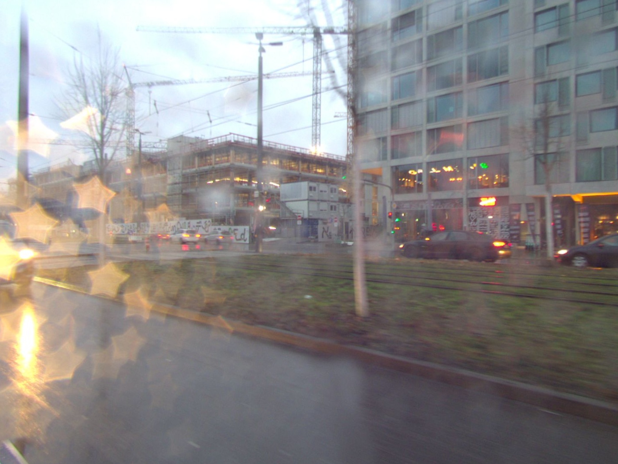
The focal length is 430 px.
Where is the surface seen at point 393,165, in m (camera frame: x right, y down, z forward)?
(9.00, -6.90, 45.27)

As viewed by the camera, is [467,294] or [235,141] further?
[235,141]

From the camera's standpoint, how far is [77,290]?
34.0ft

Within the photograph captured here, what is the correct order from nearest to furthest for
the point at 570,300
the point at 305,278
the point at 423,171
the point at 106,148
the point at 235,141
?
the point at 570,300, the point at 305,278, the point at 106,148, the point at 423,171, the point at 235,141

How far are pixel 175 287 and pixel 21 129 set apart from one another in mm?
11884

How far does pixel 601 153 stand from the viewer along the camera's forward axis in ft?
101

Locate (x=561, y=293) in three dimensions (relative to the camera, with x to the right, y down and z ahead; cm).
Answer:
(507, 119, 851)

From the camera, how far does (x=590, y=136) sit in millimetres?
31190

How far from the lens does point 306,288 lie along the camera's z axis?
10.0 metres

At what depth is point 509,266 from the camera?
16444mm

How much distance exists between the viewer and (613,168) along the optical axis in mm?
30354

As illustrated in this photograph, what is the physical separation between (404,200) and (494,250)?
2676cm

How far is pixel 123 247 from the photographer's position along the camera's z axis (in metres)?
45.8

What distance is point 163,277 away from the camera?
42.9 ft

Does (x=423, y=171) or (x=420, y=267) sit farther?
(x=423, y=171)

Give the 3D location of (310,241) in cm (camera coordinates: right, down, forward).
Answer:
(23, 113, 5366)

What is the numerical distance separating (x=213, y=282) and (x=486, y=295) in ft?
21.6

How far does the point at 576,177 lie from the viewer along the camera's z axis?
32.0m

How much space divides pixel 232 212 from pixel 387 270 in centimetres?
6161

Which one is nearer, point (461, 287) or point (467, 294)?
point (467, 294)

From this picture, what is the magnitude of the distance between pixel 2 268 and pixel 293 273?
7.52 metres

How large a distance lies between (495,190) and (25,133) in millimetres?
34708

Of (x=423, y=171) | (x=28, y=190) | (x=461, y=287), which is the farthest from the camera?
(x=423, y=171)
